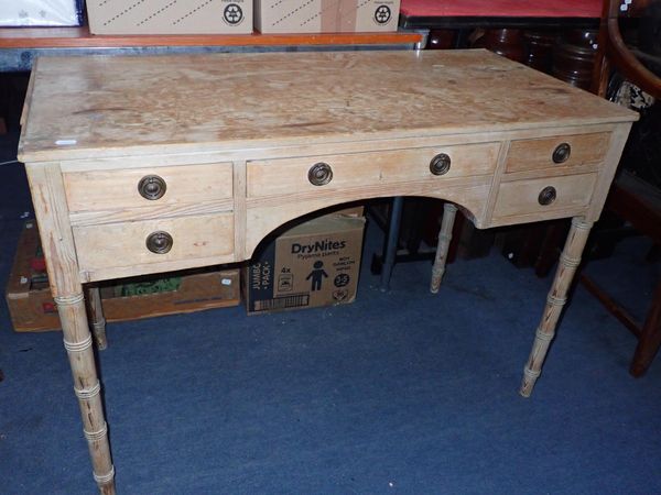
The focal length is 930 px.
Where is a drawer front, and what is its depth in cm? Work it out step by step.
Location: (368, 169)
Endpoints: (247, 180), (496, 156)
Size in pixels = sqrt((496 - 247)**2 + (180 - 156)**2) = 250 px
Actual size ~ 43.0 cm
Depth = focal length * actual size / size in pixels = 930 * 43.0 / 250 = 160.0 cm
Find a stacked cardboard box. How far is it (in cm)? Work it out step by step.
Location: (307, 265)
Endpoints: (245, 300), (362, 234)
Size in pixels = sqrt((362 - 245)**2 + (300 - 234)**2) = 134 px
Actual size ~ 32.4 cm
Depth = focal length * actual size / size in pixels = 930 * 32.4 / 134 = 224.9 cm
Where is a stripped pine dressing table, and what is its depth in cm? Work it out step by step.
Location: (292, 164)
Endpoints: (32, 190), (627, 129)
Size in pixels = sqrt((627 - 32)**2 + (190 - 129)**2) = 598 px
Actual size ~ 102.8 cm
Depth = focal length * actual size / size in pixels = 930 * 102.8 / 598 = 159.9 cm
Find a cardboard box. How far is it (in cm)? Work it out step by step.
Location: (116, 294)
Endpoints: (8, 287), (239, 296)
Size in pixels = sqrt((239 - 8)**2 + (296 - 287)**2) = 231 px
Actual size ~ 54.3 cm
Depth = focal length * actual size / size in pixels = 930 * 54.3 / 231 = 218.6 cm
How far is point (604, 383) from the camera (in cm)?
212.7
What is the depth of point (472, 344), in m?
2.212
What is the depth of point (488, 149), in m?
1.656
